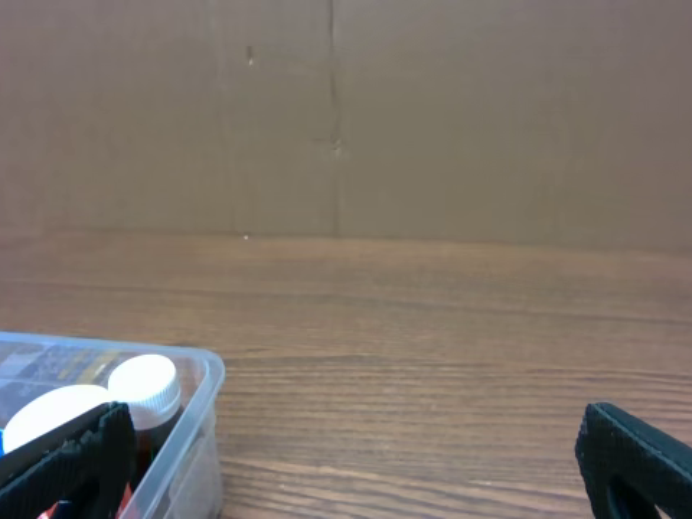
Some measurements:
Locate a brown cardboard wall with one point. -> (353, 116)
Looking at this photo, what's the depth of the spot at (673, 326)? Use millimetres. Tell me briefly. -> Looks like 440 mm.
